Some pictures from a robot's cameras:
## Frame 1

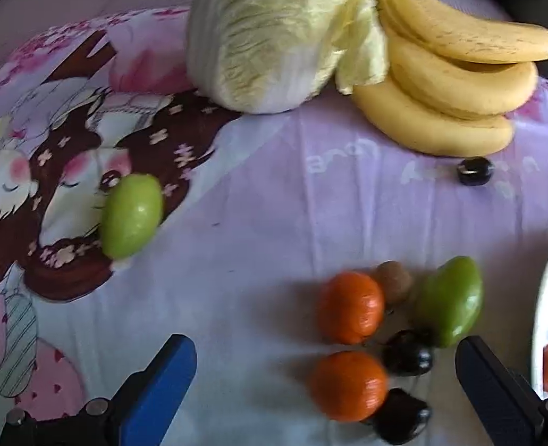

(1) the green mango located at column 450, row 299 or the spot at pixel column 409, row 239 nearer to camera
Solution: The green mango located at column 450, row 299.
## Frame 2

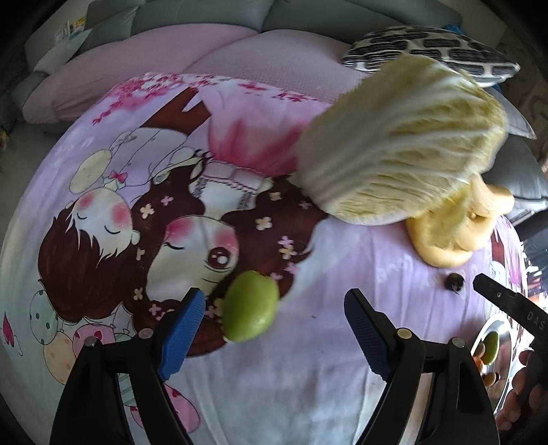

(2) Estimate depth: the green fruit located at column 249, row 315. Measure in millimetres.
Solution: 129 millimeters.
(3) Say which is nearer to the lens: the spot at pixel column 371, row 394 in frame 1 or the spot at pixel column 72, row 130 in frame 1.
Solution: The spot at pixel column 371, row 394 in frame 1.
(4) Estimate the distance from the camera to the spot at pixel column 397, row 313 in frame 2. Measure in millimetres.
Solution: 166 millimeters.
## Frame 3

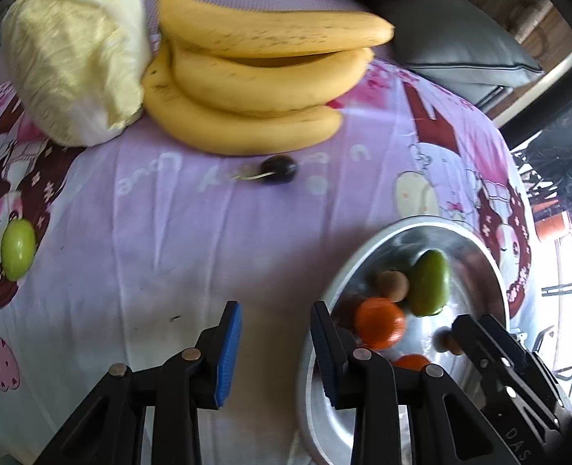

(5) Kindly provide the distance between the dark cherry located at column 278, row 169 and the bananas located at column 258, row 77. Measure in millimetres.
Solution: 66 millimeters.
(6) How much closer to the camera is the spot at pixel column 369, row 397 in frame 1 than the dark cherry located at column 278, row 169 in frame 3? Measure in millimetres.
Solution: 40 millimeters.
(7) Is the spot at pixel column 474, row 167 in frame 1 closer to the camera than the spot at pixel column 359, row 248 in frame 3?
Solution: No.
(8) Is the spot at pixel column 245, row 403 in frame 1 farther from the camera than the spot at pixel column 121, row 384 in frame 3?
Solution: Yes.
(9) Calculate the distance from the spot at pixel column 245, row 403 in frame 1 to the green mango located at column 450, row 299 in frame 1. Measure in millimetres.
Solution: 119 millimeters.
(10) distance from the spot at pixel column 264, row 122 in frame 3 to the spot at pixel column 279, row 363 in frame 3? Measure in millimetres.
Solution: 170 millimeters.
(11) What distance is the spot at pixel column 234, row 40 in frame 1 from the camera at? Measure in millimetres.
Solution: 163 millimeters.
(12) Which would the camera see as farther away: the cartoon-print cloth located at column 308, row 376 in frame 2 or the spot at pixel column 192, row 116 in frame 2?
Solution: The spot at pixel column 192, row 116 in frame 2.
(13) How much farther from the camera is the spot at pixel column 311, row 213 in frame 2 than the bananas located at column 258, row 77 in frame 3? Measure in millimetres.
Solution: 54 millimeters.
